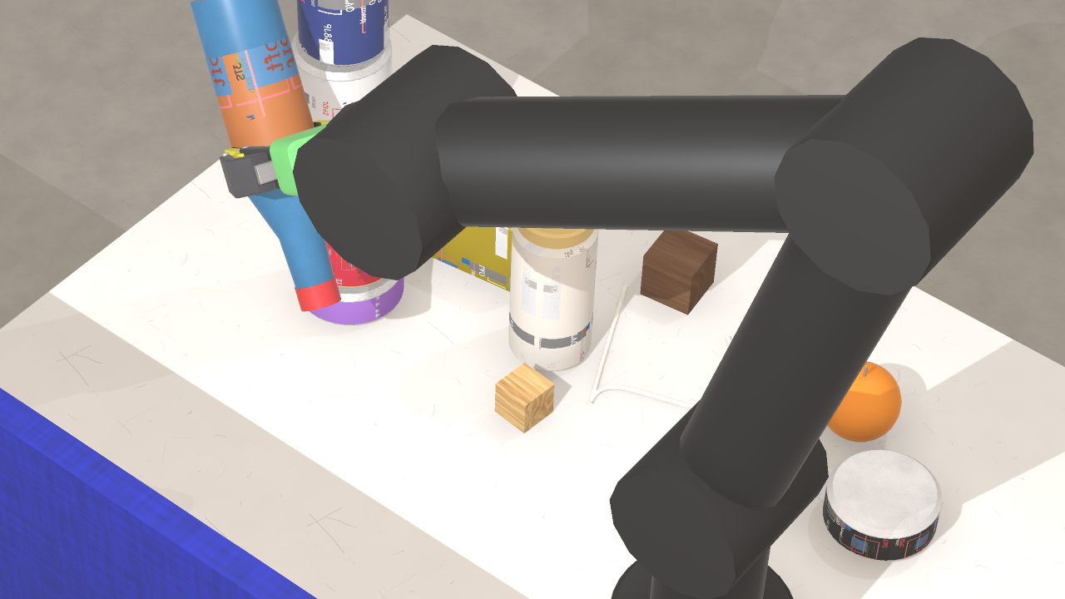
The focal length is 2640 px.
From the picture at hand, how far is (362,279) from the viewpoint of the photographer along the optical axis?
2060mm

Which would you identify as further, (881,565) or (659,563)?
(881,565)

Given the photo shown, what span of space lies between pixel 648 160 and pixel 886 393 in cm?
54.5

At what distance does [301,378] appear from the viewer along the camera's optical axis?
204.9cm

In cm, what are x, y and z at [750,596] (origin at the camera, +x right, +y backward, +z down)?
(14.9, -180.1, 20.2)

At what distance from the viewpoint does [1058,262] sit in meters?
3.23

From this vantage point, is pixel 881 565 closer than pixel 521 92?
Yes

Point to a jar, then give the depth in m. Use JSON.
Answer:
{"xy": [552, 295], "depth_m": 1.994}

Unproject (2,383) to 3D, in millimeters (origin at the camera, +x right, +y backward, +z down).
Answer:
(-409, -2036, 65)

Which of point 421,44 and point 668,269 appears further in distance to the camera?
point 421,44

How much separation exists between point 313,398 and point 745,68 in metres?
1.54

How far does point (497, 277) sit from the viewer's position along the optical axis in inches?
83.32

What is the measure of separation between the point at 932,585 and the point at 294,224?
0.53 m

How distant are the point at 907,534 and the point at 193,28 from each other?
180.5 centimetres

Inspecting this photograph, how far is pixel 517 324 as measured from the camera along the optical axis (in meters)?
2.04

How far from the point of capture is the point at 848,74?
3462mm

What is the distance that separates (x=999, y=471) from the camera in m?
2.00

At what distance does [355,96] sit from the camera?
1927 mm

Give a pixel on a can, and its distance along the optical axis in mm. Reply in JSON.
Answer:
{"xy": [882, 505], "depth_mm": 1932}
